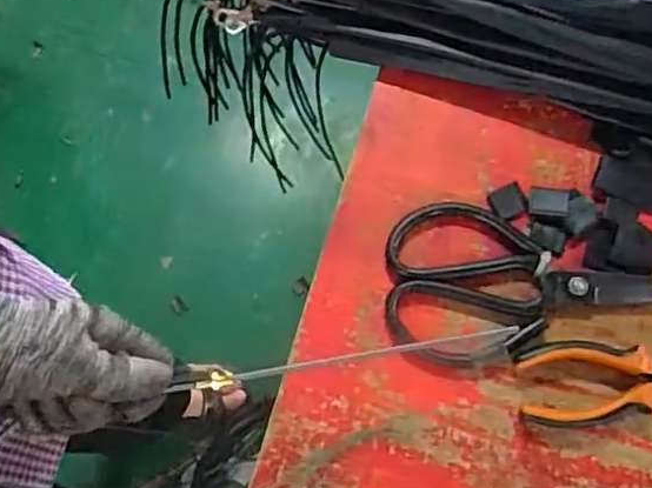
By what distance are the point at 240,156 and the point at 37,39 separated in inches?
20.51

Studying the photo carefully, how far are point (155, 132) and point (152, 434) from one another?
0.602 meters

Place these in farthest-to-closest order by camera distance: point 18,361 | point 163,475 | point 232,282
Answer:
point 232,282
point 163,475
point 18,361

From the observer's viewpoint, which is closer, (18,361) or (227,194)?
(18,361)

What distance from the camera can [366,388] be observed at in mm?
456

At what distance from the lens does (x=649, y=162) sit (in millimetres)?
493

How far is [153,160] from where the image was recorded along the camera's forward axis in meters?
1.379

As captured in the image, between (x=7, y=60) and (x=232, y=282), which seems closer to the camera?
(x=232, y=282)

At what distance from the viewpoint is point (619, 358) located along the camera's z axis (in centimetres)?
44.1

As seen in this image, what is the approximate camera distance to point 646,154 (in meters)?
0.493

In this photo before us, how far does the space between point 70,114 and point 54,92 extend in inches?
2.46

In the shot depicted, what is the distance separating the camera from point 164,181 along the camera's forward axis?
1370 millimetres

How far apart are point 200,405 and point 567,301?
0.786 metres

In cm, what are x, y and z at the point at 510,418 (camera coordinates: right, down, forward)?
(12.0, 11.4, 44.7)

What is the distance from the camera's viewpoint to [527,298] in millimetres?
466

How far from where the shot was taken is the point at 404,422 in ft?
1.469

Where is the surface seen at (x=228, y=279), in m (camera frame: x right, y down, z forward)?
(-0.182, 0.066, 1.283)

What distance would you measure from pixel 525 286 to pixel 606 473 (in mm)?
129

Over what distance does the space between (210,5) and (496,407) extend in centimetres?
37.3

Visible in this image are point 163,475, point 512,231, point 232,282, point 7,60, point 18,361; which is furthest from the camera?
point 7,60

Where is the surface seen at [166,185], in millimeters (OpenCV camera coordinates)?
(-319, -118, 1367)

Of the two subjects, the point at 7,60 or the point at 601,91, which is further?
the point at 7,60

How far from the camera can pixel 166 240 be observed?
4.351ft
